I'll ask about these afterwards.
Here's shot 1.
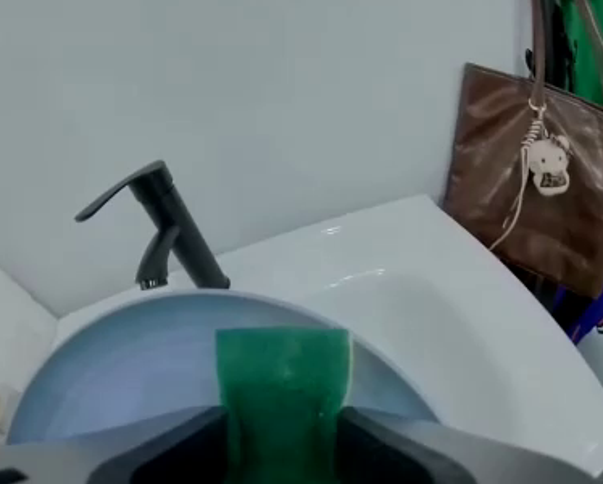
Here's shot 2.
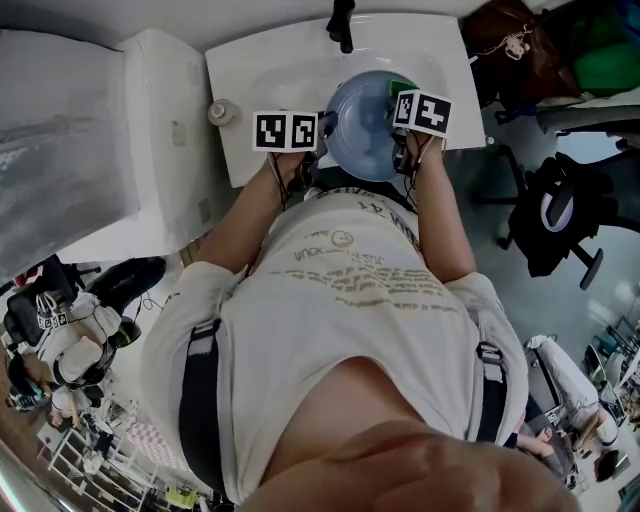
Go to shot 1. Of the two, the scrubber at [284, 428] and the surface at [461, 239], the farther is the surface at [461, 239].
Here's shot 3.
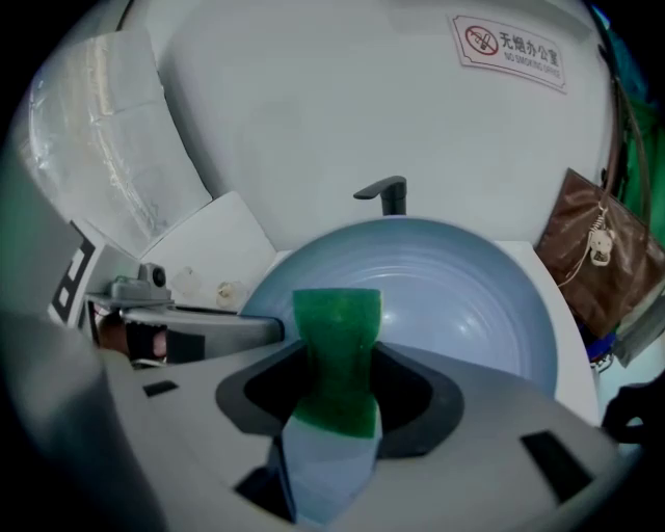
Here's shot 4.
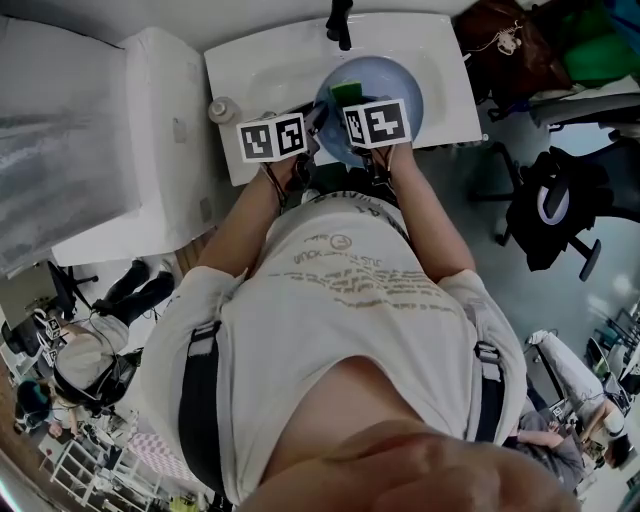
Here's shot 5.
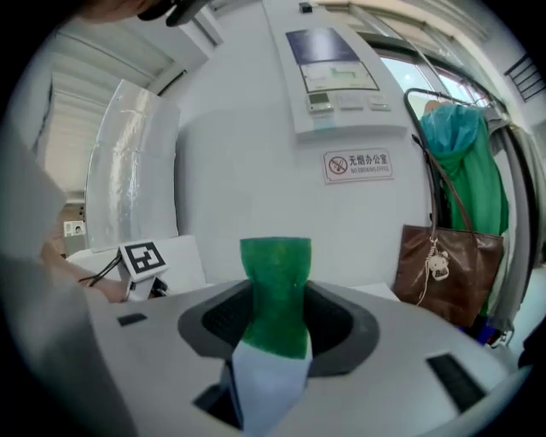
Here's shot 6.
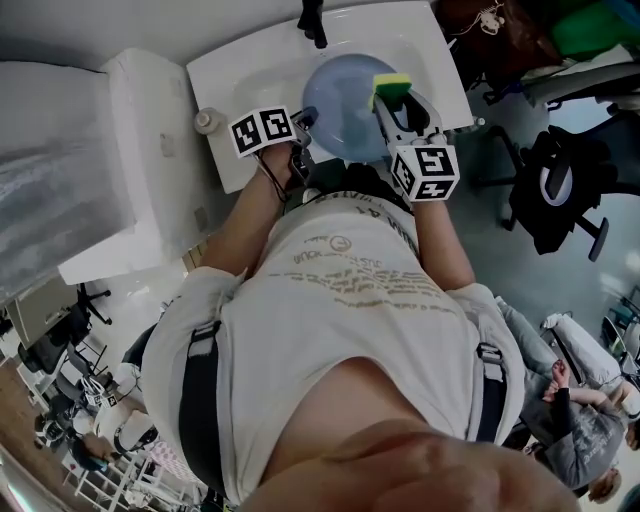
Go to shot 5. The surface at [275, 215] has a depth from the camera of 46.5 cm.
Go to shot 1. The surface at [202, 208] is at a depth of 34.6 cm.
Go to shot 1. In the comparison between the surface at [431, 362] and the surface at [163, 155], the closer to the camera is the surface at [431, 362].
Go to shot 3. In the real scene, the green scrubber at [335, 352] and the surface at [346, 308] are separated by 3.0 cm, point to point.
